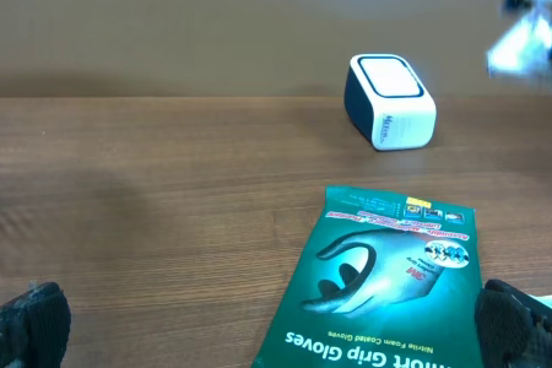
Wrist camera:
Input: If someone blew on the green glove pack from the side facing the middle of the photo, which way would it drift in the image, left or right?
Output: right
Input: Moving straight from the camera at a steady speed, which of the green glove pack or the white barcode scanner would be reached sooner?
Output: the green glove pack
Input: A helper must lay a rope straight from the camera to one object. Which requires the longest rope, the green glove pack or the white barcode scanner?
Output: the white barcode scanner
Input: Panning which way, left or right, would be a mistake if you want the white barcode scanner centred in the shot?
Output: left
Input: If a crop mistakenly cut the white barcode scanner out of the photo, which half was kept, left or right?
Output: left
